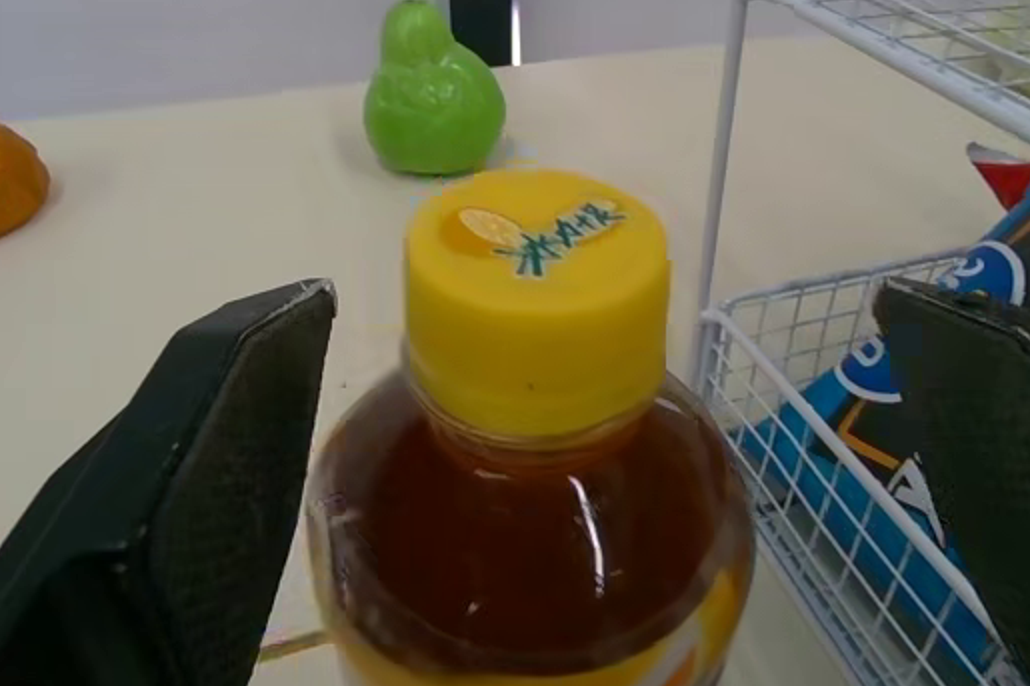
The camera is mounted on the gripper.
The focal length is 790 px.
gripper aperture needed for the green pear-shaped toy?
Answer:
2.8 inches.
I need to know which of the green pear-shaped toy and the yellow cap is farther from the camera.
Answer:
The green pear-shaped toy.
